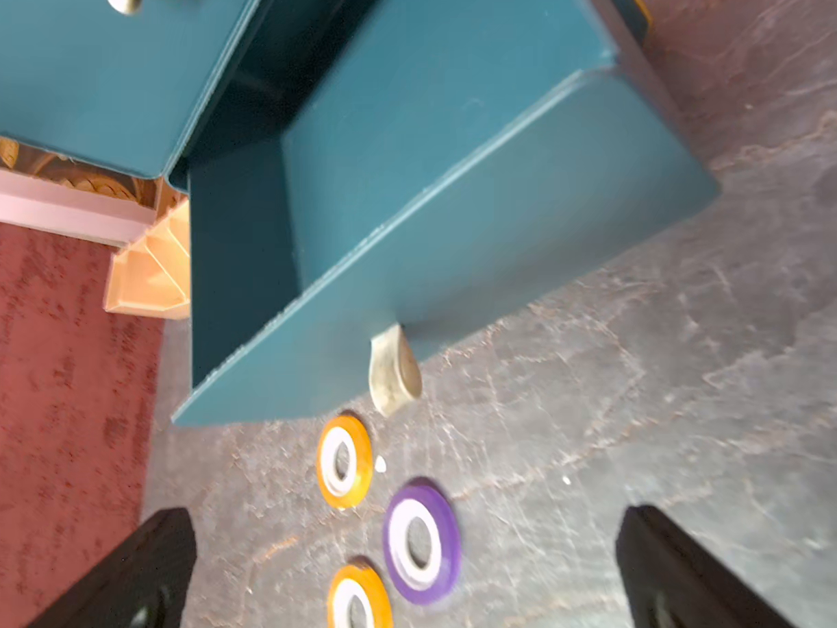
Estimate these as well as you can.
(1) How far forward must the end effector still travel before its fingertips draw level with the purple roll at (422, 583)? In mm, please. Reply in plain English.
Solution: Counting only the direction the gripper points, the purple roll at (422, 583) is ahead of the jaw tips by 88mm.
(2) Operator check: the purple roll at (422, 583) left or right of TCP? Reply in plain English.
Solution: Relative to my fingers, the purple roll at (422, 583) is on my right.
(3) Please tell me if, in the camera image, the end effector must shift up or down to be aimed at the purple roll at (422, 583). Reply in plain English.
Solution: To aim directly at the purple roll at (422, 583), the end effector must shift, in its own camera frame, down.
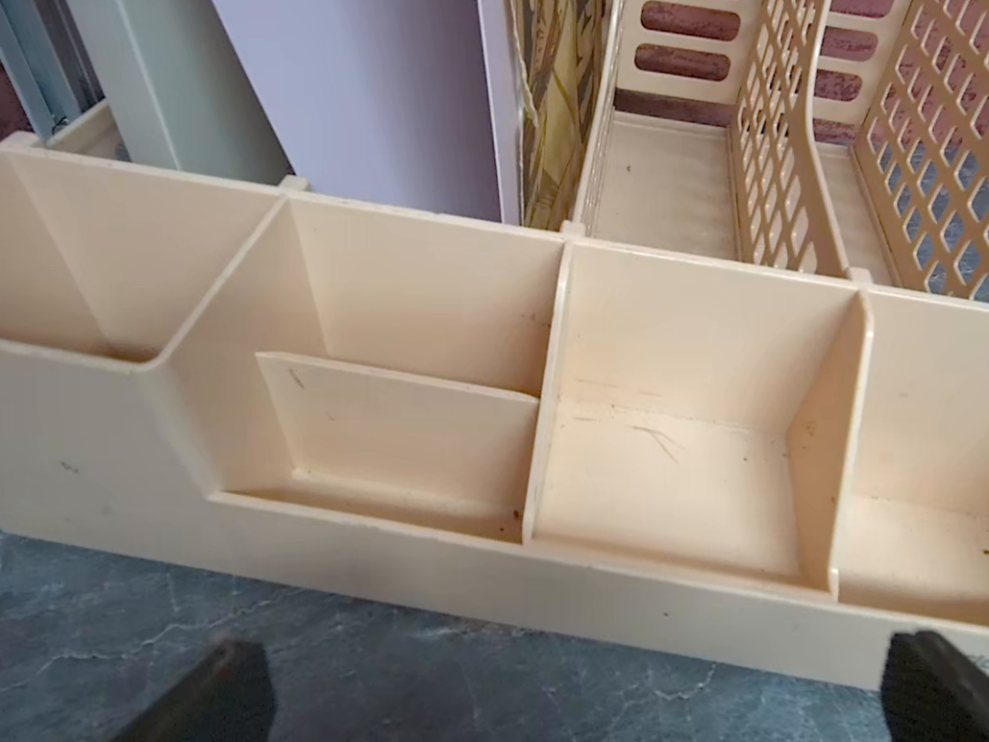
(4) How far forward must the end effector still travel before its fingertips draw level with the tan slotted file organizer at (595, 431)? In mm, please. Reply in plain English.
Solution: Counting only the direction the gripper points, the tan slotted file organizer at (595, 431) is ahead of the jaw tips by 108mm.
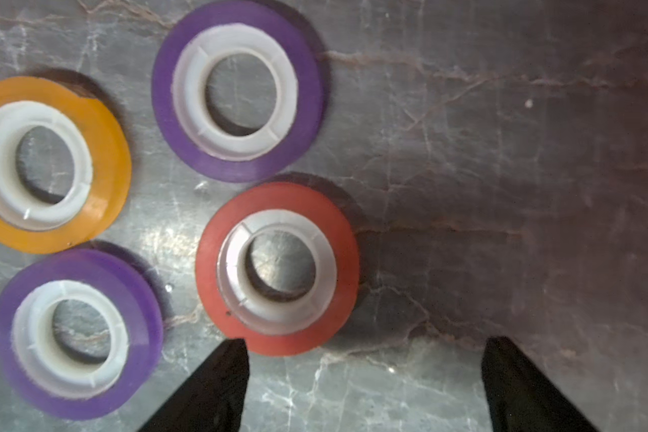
(5) How far forward must the end effector still travel before its fingertips draw level with the purple roll at (75, 390)? In mm, please. Reply in plain English.
Solution: Counting only the direction the gripper points, the purple roll at (75, 390) is ahead of the jaw tips by 10mm.
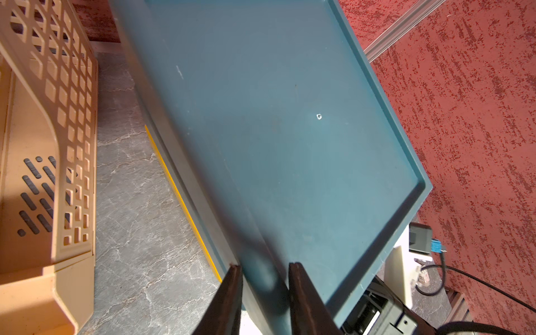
(6) How far forward must the end effector still travel before its fingertips draw level with the tan slotted file organizer at (47, 58)? In mm, please. Reply in plain English.
Solution: Counting only the direction the gripper points, the tan slotted file organizer at (47, 58) is ahead of the jaw tips by 121mm.
